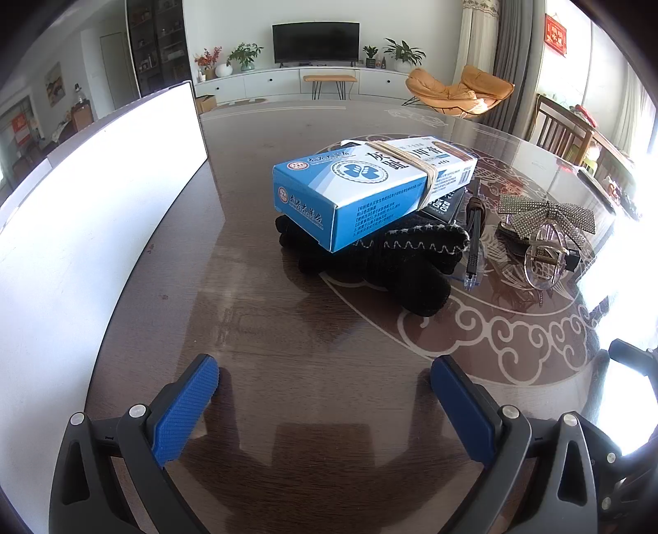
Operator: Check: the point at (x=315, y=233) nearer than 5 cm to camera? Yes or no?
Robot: no
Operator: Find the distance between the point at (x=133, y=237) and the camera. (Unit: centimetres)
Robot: 13.9 cm
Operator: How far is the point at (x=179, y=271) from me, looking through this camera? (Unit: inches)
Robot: 5.4 in
